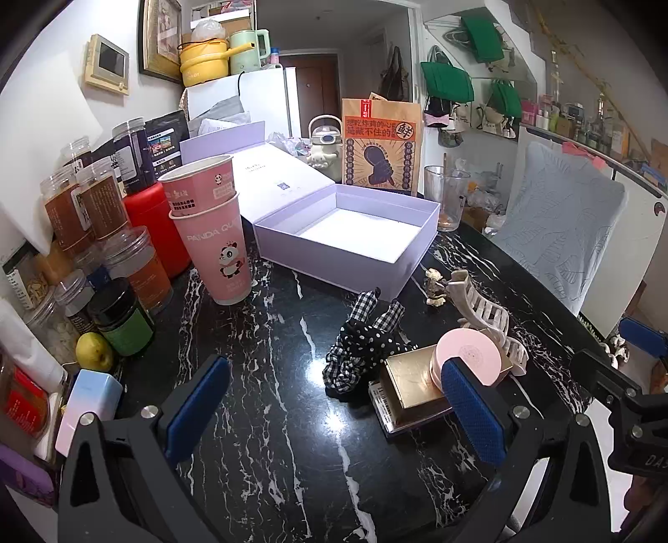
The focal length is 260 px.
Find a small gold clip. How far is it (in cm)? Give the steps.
Location: (434, 286)
Edges: (433, 268), (437, 308)
Size in pixels = √((437 - 433)² + (308 - 268)²) = 40 px
Actual size ≈ 4.7 cm
Depth = focal length · actual size / size in pixels = 260 · 4.7 / 40 = 30.6 cm
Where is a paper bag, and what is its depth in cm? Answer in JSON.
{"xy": [380, 146], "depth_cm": 43.7}
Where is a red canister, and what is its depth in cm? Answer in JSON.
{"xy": [154, 230], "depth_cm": 30.9}
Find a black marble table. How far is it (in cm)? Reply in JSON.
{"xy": [267, 418], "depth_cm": 19.5}
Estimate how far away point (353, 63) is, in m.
2.481
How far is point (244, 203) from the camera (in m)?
0.383
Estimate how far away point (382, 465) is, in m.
0.157
